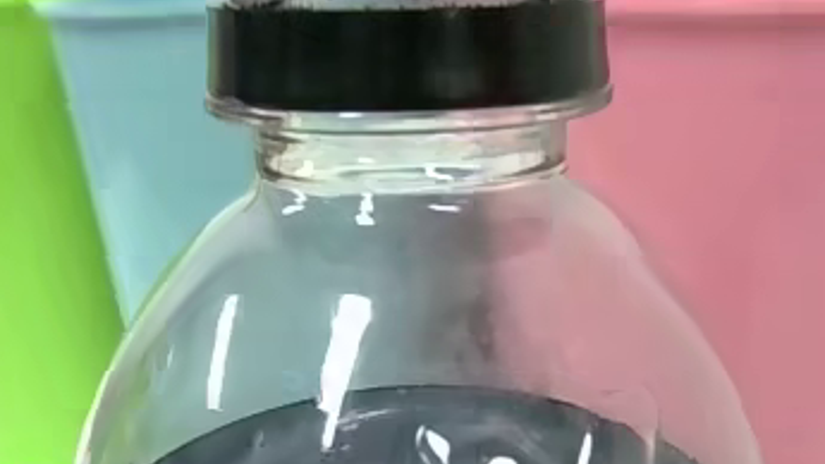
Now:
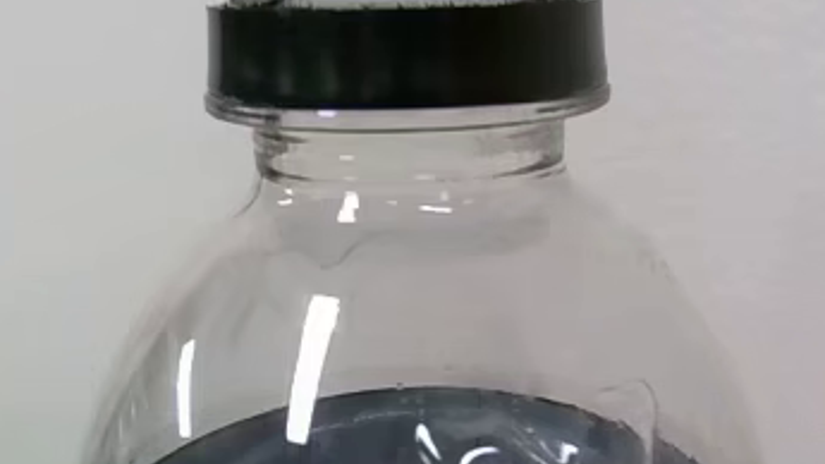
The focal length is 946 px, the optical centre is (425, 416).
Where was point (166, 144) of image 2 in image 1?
out of view
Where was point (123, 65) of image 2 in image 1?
out of view
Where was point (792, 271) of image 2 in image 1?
out of view
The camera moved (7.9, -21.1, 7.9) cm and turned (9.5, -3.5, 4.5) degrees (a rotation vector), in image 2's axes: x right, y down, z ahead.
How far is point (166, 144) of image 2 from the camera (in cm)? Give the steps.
Match in image 1: out of view, so can't triangulate
Estimated depth ≈ 28.3 cm
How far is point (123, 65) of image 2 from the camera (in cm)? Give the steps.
Match in image 1: out of view, so can't triangulate
Estimated depth ≈ 28.1 cm
